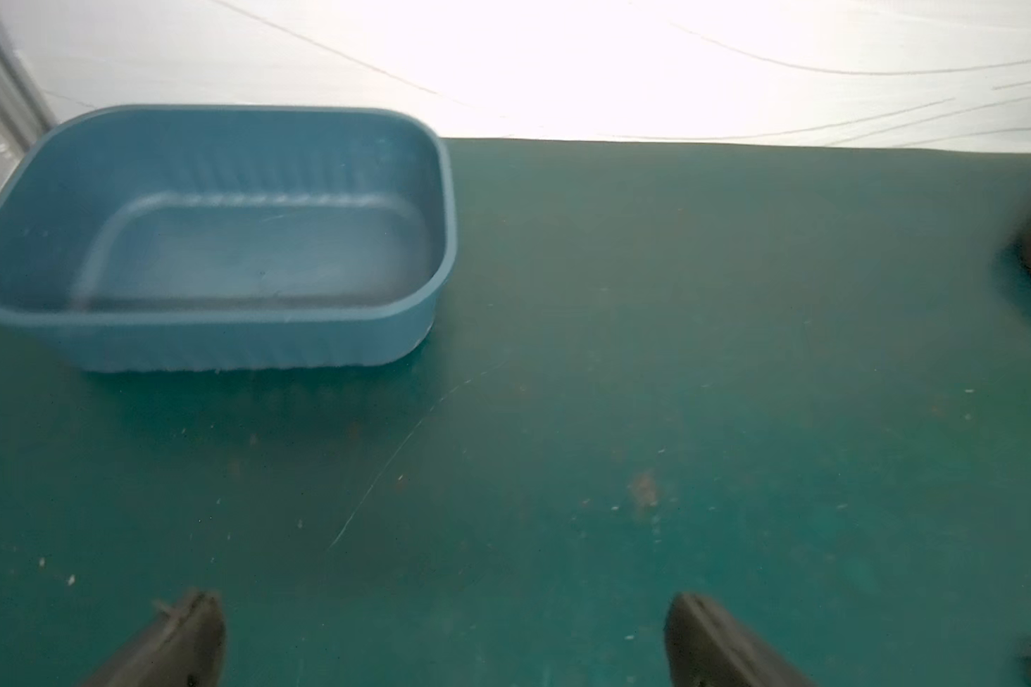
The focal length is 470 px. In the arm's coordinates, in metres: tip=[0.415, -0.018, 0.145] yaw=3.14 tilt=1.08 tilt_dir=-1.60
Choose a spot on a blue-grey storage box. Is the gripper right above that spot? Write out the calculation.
Blue-grey storage box: at (215, 236)
Going straight down, the gripper lands at: (430, 667)
Gap right in the image: about -0.151 m
Gap up in the image: about 0.237 m
Image right, in the arm's axes = (cos(yaw), sin(yaw)) = (cos(3.14), sin(3.14)) = (-1.000, 0.002)
Image up, in the arm's axes = (-sin(yaw), cos(yaw)) = (-0.002, -1.000)
Move = gap right * image right + gap up * image up = -0.151 * (-1.000, 0.002) + 0.237 * (-0.002, -1.000) = (0.151, -0.237) m
Target = tip + move = (0.415, -0.018) + (0.151, -0.237) = (0.566, -0.255) m
Length of the move = sqrt(0.151^2 + (-0.237)^2) = 0.281 m
Lined up (within 0.02 m)? 0.281 >= 0.02, so no
